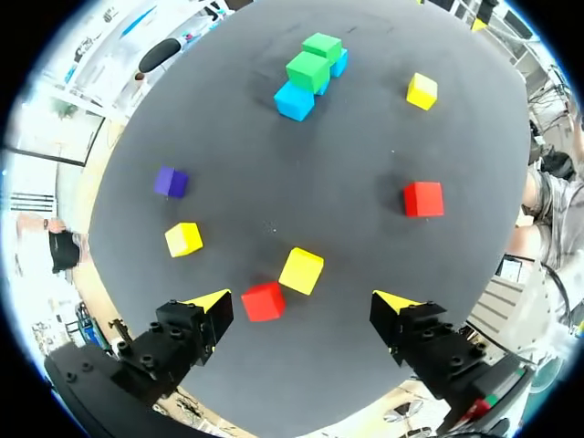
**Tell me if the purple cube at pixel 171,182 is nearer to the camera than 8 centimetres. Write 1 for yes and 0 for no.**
0

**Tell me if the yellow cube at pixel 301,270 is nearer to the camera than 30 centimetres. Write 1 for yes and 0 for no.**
1

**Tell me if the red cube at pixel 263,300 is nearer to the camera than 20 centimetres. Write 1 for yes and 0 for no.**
1

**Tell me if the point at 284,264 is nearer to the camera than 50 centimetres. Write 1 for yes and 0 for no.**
1

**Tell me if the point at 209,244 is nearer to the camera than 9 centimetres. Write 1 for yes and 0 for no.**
0

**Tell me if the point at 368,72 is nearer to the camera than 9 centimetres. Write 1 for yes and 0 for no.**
0

